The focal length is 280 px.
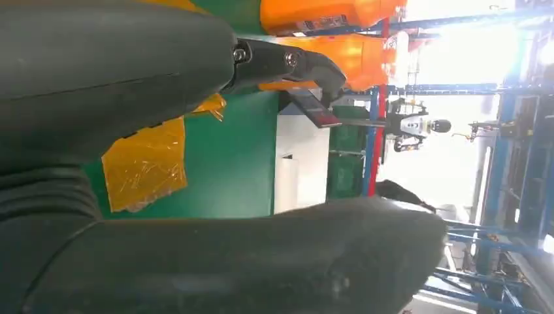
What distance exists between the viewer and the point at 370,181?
7.569 feet

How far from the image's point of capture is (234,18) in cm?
48.8

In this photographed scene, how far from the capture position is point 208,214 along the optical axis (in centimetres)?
48.6

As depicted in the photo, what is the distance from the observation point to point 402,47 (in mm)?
374

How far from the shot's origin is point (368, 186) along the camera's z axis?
2323 mm

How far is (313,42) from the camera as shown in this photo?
0.40m
